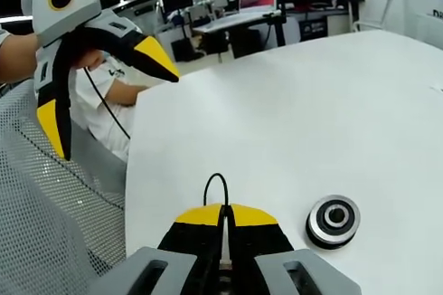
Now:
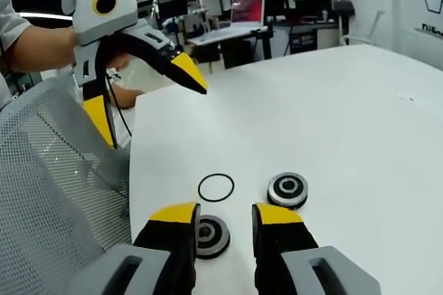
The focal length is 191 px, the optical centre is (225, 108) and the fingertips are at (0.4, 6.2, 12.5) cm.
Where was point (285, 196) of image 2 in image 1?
[332, 232]
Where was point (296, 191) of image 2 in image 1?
[346, 224]
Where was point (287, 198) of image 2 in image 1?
[333, 235]
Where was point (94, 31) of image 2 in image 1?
[54, 29]
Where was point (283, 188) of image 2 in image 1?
[330, 220]
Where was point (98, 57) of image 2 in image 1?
[59, 57]
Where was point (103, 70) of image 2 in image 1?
[66, 70]
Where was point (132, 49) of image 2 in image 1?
[98, 42]
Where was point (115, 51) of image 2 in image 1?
[83, 48]
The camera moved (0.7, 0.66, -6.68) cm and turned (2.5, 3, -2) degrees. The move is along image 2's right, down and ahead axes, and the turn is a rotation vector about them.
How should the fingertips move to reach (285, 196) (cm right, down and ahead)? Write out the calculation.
In image 1: (332, 232)
Lens distortion: too large to triangulate
Depth ≈ 16.4 cm
Right of the camera ≈ 5.7 cm
Down from the camera ≈ 8.5 cm
Offset = (right, down, depth) - fingertips = (5.7, 8.5, 16.4) - (0.4, 6.2, 12.5) = (5.3, 2.3, 3.9) cm
If I closed now, would that point be between the fingertips? no
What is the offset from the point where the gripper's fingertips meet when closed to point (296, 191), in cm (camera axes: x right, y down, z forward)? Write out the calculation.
In image 1: (346, 224)
Lens distortion: too large to triangulate
Depth ≈ 16.6 cm
Right of the camera ≈ 7.0 cm
Down from the camera ≈ 8.2 cm
Offset = (right, down, depth) - fingertips = (7.0, 8.2, 16.6) - (0.4, 6.2, 12.5) = (6.6, 2.0, 4.1) cm
If I closed now, would that point be between the fingertips? no
